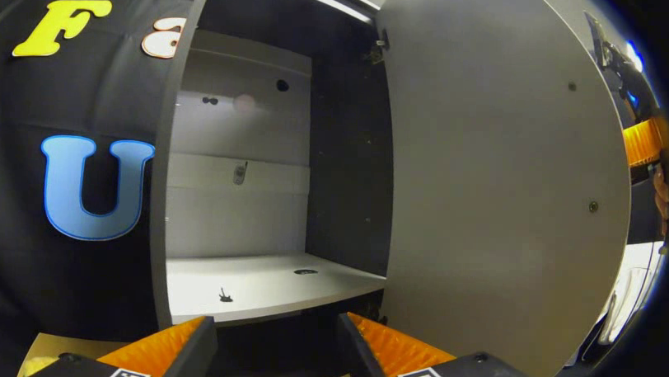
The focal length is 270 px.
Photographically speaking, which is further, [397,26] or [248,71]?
[248,71]

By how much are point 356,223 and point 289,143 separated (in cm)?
29.2

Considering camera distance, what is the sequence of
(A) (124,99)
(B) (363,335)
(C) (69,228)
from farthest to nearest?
(A) (124,99) > (C) (69,228) > (B) (363,335)

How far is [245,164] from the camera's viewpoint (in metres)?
0.58

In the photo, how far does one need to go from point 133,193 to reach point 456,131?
72.7cm

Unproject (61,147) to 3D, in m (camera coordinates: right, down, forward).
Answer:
(-0.664, -0.129, 0.381)

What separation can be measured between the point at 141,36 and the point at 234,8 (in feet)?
1.35

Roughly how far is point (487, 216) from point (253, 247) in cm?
49.7

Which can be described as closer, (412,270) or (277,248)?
(412,270)

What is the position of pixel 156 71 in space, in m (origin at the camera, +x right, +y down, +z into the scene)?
(-0.506, -0.411, 0.581)

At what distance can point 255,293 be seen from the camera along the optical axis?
340mm

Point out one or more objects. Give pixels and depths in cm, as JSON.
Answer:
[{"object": "door", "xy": [493, 182], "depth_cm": 31.3}, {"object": "grey cabinet", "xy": [245, 141], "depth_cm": 58.3}]

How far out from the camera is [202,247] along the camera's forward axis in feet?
1.67

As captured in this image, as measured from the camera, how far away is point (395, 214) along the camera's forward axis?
0.45m

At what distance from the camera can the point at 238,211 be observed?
1.854ft

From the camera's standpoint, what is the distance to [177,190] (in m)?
0.48

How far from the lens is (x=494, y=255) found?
0.982ft

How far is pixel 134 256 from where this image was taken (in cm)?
52.2
